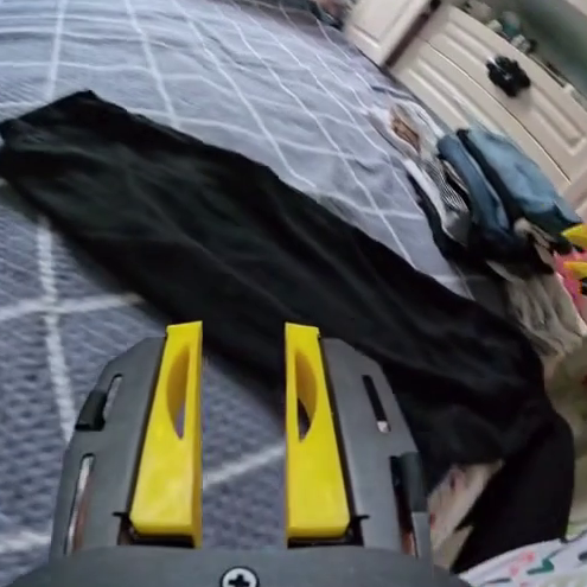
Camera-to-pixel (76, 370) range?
Around 221 mm.
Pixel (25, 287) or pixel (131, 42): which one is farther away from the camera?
It would be pixel (131, 42).
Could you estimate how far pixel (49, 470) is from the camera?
It's 167 mm away.
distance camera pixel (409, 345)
I'd estimate 445 mm.
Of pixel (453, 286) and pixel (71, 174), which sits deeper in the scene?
Pixel (453, 286), I'd say.
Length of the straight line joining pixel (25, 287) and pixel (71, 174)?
Straight line: 146 mm.
